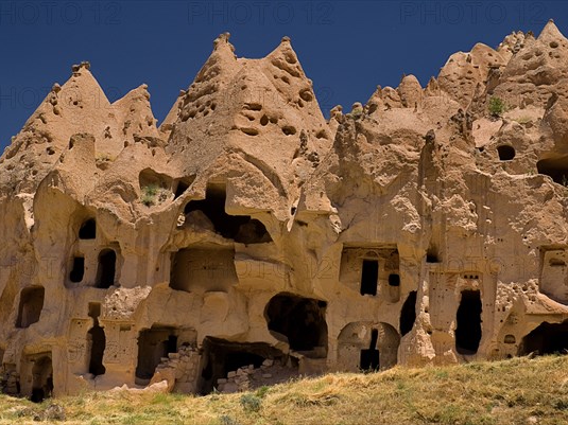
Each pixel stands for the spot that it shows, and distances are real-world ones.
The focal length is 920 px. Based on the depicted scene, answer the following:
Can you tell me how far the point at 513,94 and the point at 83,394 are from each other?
16.5 meters

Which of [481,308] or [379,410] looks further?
[481,308]

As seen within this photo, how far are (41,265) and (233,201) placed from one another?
270 inches

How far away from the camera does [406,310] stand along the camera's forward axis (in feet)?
91.0

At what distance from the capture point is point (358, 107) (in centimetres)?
3067

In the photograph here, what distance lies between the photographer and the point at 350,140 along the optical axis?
88.9 feet

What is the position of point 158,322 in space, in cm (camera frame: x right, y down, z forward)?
(-394, 347, 2893)

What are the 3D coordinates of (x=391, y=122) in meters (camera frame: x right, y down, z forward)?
(3.19, -2.68, 27.27)

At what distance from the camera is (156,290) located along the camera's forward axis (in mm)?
28833

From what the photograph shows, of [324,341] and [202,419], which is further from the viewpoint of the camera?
[324,341]

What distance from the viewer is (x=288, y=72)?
33281 mm

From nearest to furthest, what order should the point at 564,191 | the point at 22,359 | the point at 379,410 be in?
the point at 379,410 < the point at 564,191 < the point at 22,359

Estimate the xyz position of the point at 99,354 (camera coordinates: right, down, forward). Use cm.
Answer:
(-601, 463, 2994)

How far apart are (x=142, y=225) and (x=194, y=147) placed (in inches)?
126

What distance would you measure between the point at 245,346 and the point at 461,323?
23.3 ft

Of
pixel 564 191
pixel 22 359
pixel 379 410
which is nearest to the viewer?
pixel 379 410

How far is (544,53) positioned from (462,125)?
5766 mm

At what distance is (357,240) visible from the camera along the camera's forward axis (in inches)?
1049

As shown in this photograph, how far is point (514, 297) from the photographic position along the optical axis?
24.9m

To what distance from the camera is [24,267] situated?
1209 inches

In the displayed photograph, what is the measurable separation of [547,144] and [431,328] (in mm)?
6211

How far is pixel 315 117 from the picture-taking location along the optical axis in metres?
32.9

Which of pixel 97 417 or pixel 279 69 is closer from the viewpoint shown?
pixel 97 417
